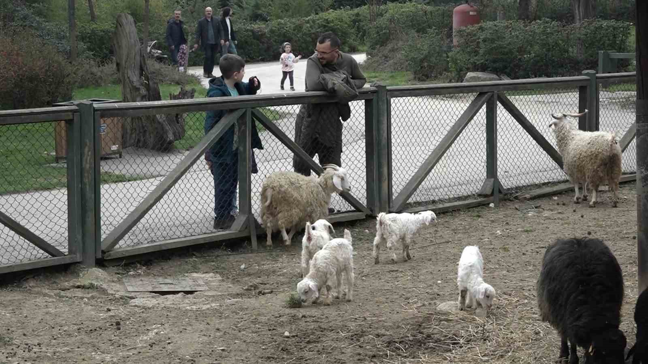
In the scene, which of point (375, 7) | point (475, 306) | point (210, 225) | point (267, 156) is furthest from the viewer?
point (375, 7)

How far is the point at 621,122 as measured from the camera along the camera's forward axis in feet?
43.7

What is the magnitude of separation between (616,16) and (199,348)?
30.1 metres

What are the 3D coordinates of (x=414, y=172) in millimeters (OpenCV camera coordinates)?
(1162, -127, 11211)

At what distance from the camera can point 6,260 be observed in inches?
288

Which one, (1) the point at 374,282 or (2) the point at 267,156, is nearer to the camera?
(1) the point at 374,282

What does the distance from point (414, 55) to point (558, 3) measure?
10.9 meters

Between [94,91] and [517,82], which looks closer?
[517,82]

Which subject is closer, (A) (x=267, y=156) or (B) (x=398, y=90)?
(B) (x=398, y=90)

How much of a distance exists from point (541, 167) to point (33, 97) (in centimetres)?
1021

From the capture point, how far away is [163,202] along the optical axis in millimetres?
9961

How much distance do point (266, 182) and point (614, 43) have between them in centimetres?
1936

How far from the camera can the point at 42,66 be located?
17.3m

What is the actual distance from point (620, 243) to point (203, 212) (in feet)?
13.7

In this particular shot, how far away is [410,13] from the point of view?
3297 cm

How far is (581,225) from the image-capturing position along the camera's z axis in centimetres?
896

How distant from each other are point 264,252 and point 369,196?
60.9 inches

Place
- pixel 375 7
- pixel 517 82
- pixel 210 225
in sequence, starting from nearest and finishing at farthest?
pixel 210 225
pixel 517 82
pixel 375 7

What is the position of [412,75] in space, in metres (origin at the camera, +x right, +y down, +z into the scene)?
(2.75, -3.32, 27.03)

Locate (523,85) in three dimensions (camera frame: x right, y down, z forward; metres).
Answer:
(2.34, -1.13, 10.23)

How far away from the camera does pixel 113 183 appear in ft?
34.8

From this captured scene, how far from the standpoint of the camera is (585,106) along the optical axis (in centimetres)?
1098

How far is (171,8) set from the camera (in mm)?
40750
